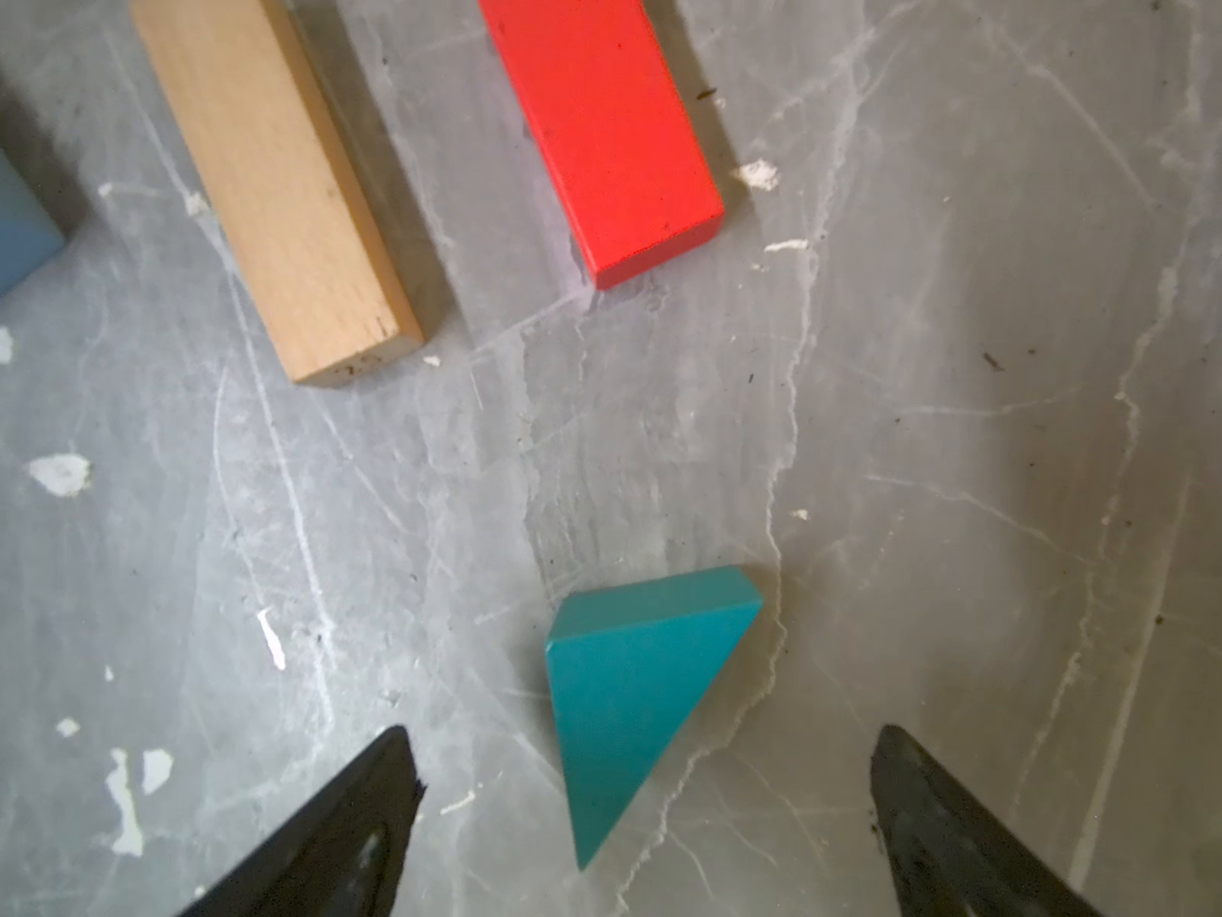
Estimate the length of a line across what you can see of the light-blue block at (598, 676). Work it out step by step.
Actual span ≈ 3.2 cm
Endpoints: (548, 642), (677, 730)
Apparent span = √((677 - 548)² + (730 - 642)²) = 156 px
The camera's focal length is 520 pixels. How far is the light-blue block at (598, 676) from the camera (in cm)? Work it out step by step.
Depth = focal length × actual span / apparent span = 520 × 3.2 / 156 = 10.7 cm
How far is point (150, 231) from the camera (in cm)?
11.7
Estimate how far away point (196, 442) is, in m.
0.119
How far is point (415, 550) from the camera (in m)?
0.121
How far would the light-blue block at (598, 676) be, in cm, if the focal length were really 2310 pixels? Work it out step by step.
Depth = focal length × actual span / apparent span = 2310 × 3.2 / 156 = 47.4 cm
